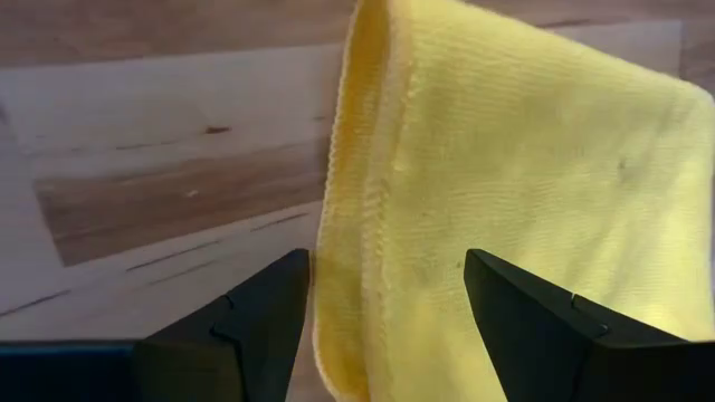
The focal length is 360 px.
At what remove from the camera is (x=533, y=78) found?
125 millimetres

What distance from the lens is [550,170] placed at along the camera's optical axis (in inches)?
5.61

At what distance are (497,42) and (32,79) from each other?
12.4 cm

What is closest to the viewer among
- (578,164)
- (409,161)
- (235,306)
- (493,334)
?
(235,306)

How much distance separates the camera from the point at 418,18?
10.3 centimetres

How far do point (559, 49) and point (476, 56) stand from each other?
0.04 metres

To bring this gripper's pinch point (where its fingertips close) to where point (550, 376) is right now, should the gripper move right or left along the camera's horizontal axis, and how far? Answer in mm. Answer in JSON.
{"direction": "right", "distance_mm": 26}

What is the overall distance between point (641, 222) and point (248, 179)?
0.19 m

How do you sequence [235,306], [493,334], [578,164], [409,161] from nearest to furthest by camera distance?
[235,306] < [493,334] < [409,161] < [578,164]

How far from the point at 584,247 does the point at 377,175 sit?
0.11 m

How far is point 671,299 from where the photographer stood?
0.20 metres

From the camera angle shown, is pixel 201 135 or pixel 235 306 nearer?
pixel 235 306

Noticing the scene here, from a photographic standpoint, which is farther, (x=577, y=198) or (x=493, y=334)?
(x=577, y=198)

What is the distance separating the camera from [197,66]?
0.297 ft

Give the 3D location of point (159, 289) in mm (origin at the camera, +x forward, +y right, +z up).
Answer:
(95, -53, -23)

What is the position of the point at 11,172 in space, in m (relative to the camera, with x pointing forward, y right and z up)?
(0.077, -0.075, 0.007)

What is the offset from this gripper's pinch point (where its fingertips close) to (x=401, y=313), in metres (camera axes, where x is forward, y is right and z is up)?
(0.009, 0.003, -0.017)

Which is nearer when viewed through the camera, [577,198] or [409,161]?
[409,161]

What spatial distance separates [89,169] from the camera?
0.274ft

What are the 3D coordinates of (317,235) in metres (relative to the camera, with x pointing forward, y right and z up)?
(0.113, -0.013, -0.010)

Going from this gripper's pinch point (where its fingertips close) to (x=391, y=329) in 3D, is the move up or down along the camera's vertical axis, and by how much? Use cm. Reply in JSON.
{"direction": "down", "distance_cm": 2.2}

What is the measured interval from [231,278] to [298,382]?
0.04 metres

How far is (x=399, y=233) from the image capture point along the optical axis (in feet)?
0.37

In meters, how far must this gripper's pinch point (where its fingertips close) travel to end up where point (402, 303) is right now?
0.02

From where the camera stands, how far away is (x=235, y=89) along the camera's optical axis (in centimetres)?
9.6

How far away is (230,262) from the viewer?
0.10m

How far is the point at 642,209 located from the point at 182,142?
8.08 inches
